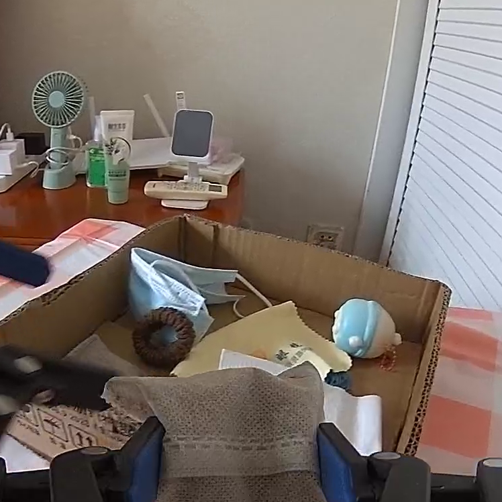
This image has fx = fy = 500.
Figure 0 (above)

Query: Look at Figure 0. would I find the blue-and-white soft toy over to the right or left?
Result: Right
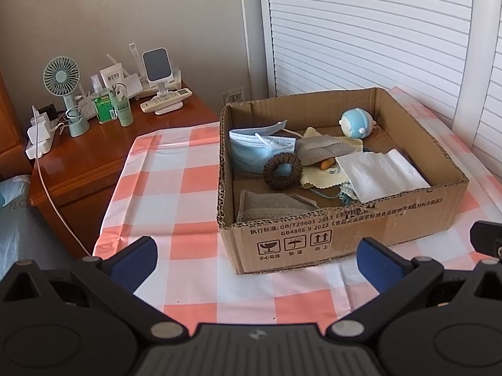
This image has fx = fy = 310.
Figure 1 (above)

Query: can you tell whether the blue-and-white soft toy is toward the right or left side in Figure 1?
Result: Right
